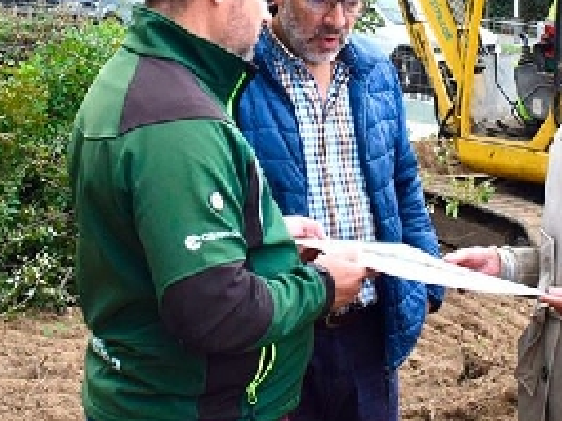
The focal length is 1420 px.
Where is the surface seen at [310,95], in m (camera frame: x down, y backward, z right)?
(-0.28, -3.41, 0.07)

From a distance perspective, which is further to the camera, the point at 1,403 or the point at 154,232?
the point at 1,403

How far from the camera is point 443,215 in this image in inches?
406

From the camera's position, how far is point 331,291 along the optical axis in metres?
2.73

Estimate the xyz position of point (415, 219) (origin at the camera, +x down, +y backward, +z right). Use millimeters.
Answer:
(24, -3667, 345)

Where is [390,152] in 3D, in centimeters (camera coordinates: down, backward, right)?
(-14, -351, 27)

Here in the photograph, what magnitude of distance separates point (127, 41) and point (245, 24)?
23 centimetres

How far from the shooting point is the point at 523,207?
10589 mm

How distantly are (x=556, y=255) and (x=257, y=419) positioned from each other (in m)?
0.95

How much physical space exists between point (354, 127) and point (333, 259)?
728mm

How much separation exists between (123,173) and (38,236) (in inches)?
187

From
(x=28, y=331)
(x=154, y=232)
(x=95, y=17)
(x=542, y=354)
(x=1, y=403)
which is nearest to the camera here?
(x=154, y=232)

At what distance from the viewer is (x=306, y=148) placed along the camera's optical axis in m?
3.37

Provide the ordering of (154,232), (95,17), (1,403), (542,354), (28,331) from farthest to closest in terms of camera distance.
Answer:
(95,17)
(28,331)
(1,403)
(542,354)
(154,232)

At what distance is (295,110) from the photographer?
3.38 m

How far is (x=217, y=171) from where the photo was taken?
2.45 metres

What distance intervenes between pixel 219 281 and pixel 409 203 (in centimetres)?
134

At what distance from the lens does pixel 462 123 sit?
11.6 m

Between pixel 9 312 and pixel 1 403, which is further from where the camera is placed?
pixel 9 312

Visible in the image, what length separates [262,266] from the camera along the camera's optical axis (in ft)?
8.64

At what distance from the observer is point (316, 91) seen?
3430 mm

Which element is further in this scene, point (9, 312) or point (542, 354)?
point (9, 312)

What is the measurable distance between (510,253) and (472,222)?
670 cm
